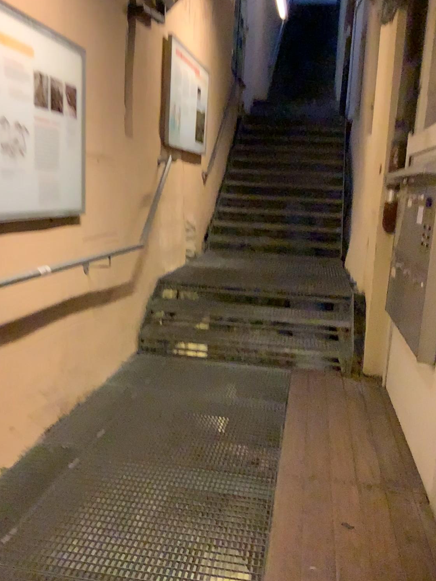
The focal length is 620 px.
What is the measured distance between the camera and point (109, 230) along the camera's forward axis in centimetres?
408

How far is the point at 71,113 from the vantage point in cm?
337

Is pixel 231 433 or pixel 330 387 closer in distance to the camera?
pixel 231 433

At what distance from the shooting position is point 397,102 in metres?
4.17

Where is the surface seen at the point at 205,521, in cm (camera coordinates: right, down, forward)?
(-5, 92, 243)

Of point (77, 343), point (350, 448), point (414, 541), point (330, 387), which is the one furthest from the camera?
point (330, 387)

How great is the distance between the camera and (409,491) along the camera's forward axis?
9.01 feet

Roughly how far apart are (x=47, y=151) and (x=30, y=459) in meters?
1.51

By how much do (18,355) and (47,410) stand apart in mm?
463

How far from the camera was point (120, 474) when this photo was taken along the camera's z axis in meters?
2.78

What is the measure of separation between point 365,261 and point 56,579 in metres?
3.16

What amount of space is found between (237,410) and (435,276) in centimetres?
151

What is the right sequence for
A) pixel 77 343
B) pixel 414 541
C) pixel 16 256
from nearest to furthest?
1. pixel 414 541
2. pixel 16 256
3. pixel 77 343

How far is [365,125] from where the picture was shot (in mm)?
4378

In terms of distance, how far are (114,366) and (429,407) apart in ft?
7.42

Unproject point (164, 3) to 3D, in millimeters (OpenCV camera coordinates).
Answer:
(-393, -2096, 4573)

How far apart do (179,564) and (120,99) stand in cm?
320

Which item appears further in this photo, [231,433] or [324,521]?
[231,433]

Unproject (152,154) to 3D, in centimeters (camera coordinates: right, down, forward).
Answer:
(-52, -108, 491)

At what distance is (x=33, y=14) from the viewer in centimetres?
290

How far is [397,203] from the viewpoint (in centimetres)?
410

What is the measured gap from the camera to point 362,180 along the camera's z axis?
4.39 metres

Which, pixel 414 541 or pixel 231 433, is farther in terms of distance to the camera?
pixel 231 433
